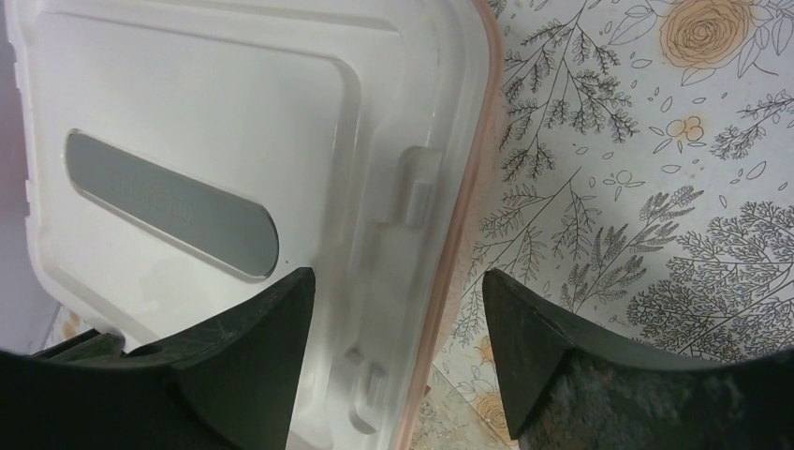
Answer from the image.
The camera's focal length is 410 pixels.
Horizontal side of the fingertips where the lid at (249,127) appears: left
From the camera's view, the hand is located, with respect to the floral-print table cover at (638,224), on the left.
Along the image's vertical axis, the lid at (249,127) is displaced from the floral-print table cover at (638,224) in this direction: up.
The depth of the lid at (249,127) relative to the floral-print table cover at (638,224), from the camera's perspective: closer.
